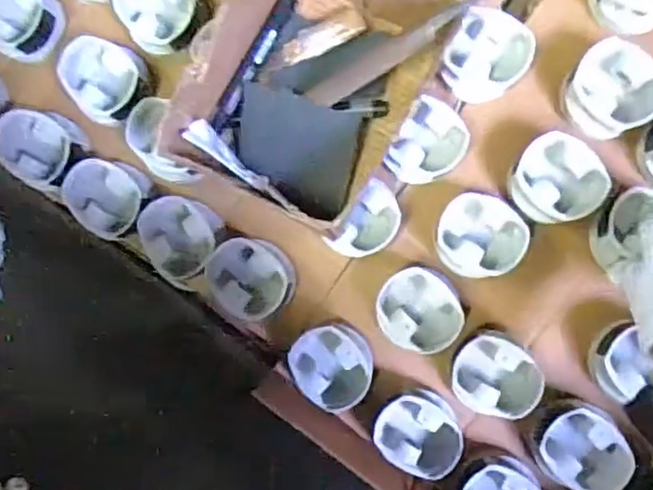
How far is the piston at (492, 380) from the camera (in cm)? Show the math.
Edge pixels: (450, 378), (545, 378)
Real size ≈ 8.6 cm
Size in the image = 545 − 450 = 95 px
Focal length ≈ 640 px
Depth = focal length × real size ÷ size in the image = 640 × 8.6 ÷ 95 = 57.9 cm
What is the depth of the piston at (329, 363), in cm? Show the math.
Edge pixels: (332, 323), (332, 413)
Real size ≈ 8.4 cm
Size in the image = 413 − 323 = 90 px
Depth = focal length × real size ÷ size in the image = 640 × 8.4 ÷ 90 = 59.7 cm
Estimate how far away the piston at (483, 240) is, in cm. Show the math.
Edge pixels: (435, 235), (530, 235)
Real size ≈ 8.7 cm
Size in the image = 530 − 435 = 95 px
Depth = focal length × real size ÷ size in the image = 640 × 8.7 ÷ 95 = 58.6 cm
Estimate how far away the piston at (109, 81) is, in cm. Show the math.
Edge pixels: (67, 43), (133, 107)
Real size ≈ 9.0 cm
Size in the image = √((133 − 67)² + (107 − 43)²) = 92 px
Depth = focal length × real size ÷ size in the image = 640 × 9.0 ÷ 92 = 62.6 cm
